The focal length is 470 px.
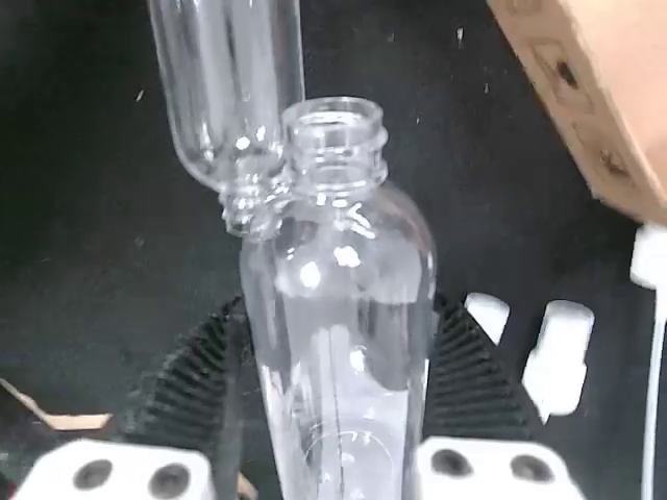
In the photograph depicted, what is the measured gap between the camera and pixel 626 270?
0.629 feet

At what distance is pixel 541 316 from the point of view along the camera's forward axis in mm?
200

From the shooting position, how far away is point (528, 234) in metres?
0.186

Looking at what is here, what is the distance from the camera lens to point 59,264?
0.616 feet

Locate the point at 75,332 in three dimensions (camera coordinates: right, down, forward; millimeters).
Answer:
(-106, 38, 200)

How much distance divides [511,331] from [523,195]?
2.39 inches

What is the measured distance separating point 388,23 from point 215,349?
0.118 m

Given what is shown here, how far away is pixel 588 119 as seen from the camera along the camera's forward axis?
0.141 metres

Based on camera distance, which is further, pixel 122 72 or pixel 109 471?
pixel 122 72

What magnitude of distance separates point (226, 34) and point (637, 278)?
0.175 meters

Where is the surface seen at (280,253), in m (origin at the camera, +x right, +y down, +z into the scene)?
(-0.010, 0.002, 0.104)

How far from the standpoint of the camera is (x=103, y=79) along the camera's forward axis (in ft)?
0.533

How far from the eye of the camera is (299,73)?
0.152 meters

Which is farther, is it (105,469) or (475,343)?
(475,343)

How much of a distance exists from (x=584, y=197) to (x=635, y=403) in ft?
0.351

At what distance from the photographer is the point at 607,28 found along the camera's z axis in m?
0.158

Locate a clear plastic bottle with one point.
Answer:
[340,239]

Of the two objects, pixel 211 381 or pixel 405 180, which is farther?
pixel 405 180
